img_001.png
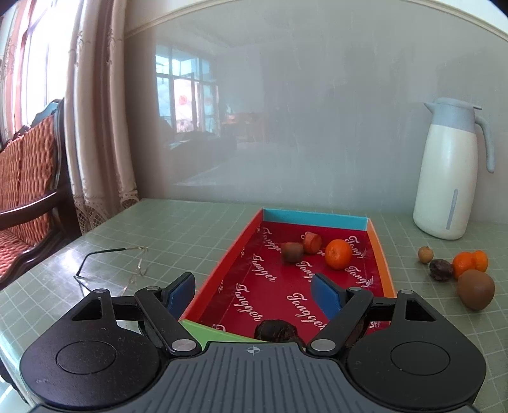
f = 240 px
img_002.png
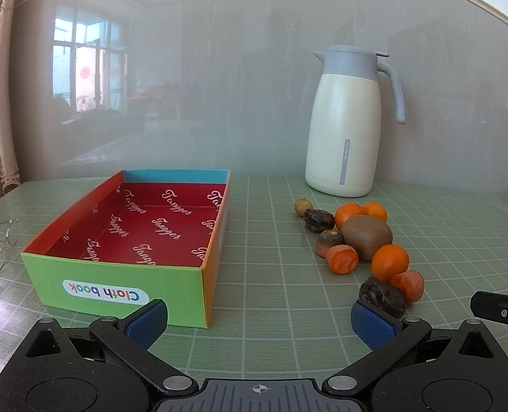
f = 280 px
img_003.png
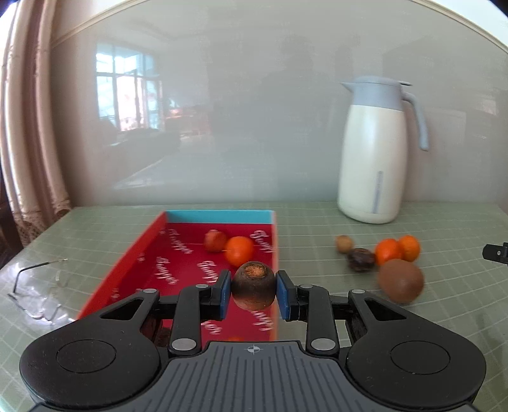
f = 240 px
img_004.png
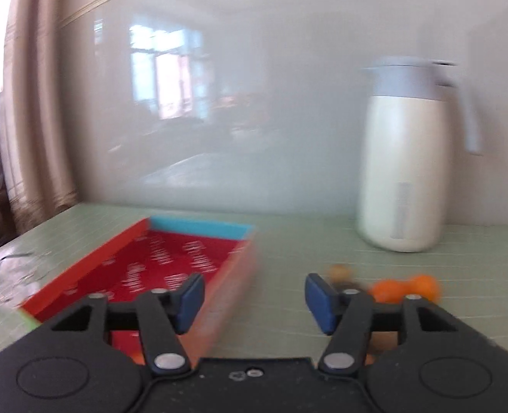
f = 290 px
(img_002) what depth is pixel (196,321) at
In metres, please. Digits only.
0.191
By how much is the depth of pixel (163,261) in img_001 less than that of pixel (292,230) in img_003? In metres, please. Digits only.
0.058
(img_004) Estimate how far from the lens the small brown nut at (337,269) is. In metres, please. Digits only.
0.307
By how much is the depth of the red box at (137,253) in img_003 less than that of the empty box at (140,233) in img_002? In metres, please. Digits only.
0.062
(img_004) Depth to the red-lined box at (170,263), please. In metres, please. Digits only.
0.373
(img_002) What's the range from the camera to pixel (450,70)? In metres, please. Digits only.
0.479
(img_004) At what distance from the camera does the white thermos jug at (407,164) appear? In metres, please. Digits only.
0.321
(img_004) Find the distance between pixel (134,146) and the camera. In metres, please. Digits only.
0.610
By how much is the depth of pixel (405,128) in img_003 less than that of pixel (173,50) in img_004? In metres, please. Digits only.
0.170
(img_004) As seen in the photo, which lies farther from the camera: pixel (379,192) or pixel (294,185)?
pixel (294,185)
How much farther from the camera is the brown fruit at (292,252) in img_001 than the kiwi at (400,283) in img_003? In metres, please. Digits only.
0.090
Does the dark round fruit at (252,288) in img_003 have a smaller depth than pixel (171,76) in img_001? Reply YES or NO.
YES
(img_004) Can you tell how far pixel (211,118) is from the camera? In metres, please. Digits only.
0.528
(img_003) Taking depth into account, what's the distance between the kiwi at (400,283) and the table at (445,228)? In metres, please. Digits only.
0.263
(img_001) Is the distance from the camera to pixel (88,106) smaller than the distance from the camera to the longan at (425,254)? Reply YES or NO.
NO
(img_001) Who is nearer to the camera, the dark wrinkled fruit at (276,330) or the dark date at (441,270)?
dark wrinkled fruit
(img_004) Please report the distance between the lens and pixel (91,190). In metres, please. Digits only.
0.707
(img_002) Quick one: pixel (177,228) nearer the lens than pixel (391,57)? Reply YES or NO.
YES
